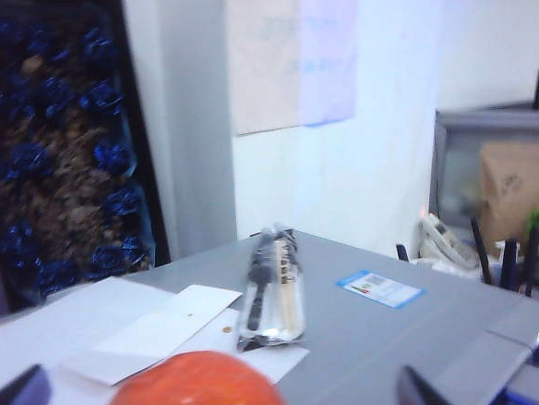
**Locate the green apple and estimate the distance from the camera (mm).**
not visible

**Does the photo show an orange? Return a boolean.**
true

